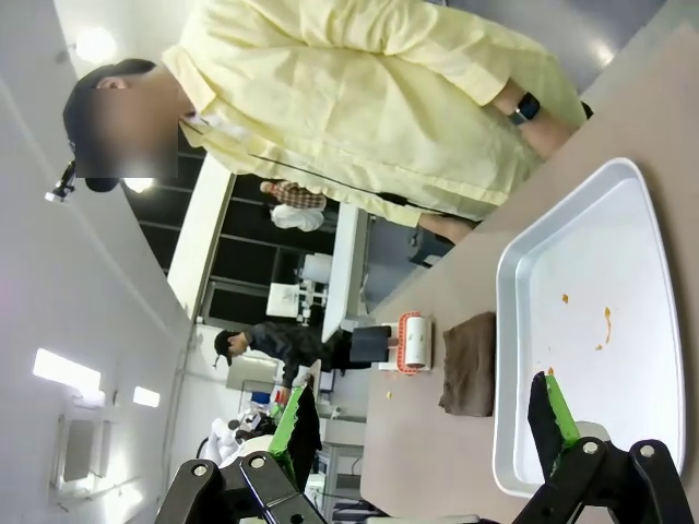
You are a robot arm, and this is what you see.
Ranking pixel <280, 50> and pixel <142, 440> by distance from the camera, which comes out farther?
Pixel <142, 440>.

What depth would a depth sensor at the camera report for pixel <614, 35>? Answer in centimeters.
Around 126 centimeters.

Looking at this photo, what's the depth of pixel <352, 106>? Answer in centimeters.
Around 60 centimeters.

Can you tell if pixel <412, 141> is closer to the camera than pixel <344, 293>? Write 1 for yes and 0 for no.
1

Checking: how far is pixel <118, 324> from my camera right now? Answer in centimeters.
Around 306 centimeters.

How far is pixel <142, 440> located from pixel <412, 141>? Answer in centimeters.
Around 436 centimeters.

how far is it pixel <352, 106> to pixel <614, 35>
Answer in centimeters.
Around 160 centimeters.

